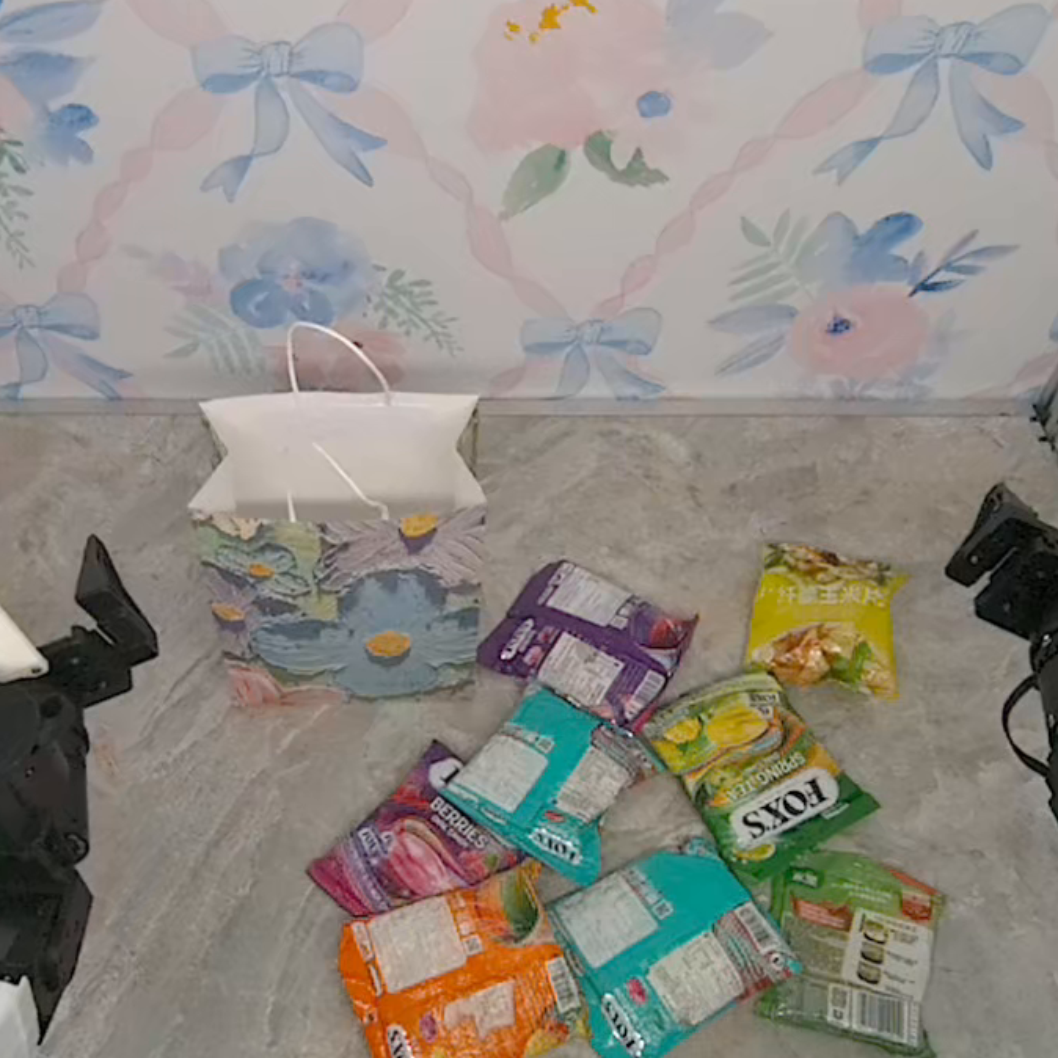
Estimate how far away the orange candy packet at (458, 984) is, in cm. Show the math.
Opposite edges: (357, 1023), (558, 946)
Actual size ≈ 15.1 cm
Size in pixels = √((558 - 357)² + (1023 - 946)²) = 215 px
Focal length ≈ 1170 px
Depth = focal length · actual size / size in pixels = 1170 · 15.1 / 215 = 82.2 cm
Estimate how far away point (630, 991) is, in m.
0.84
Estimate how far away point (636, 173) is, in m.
1.06
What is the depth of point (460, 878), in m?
0.88
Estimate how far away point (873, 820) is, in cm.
93.7
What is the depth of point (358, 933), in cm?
85.5
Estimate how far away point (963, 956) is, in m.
0.88
